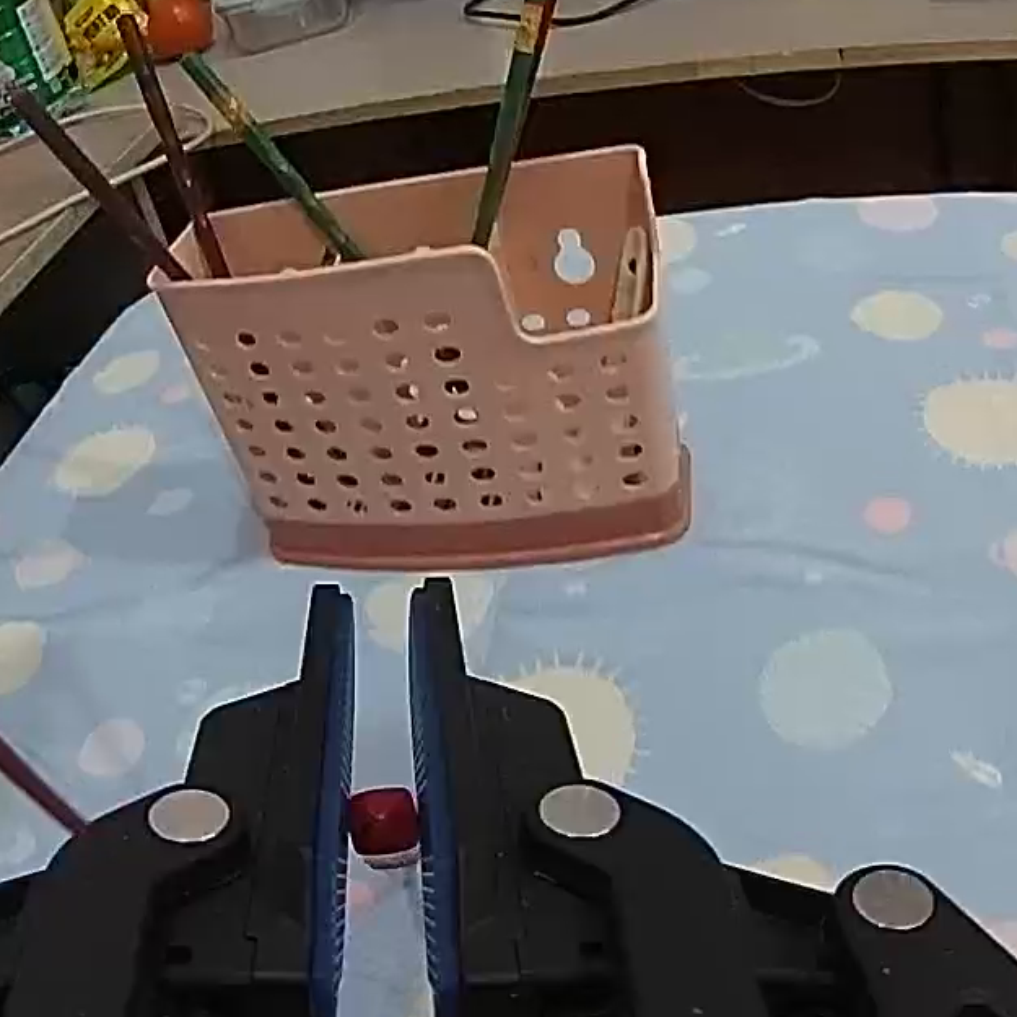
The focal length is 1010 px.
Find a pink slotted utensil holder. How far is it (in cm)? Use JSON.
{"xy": [427, 402], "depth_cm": 36.9}
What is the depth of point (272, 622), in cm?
41.5
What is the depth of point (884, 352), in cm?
44.1
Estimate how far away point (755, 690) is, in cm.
31.8
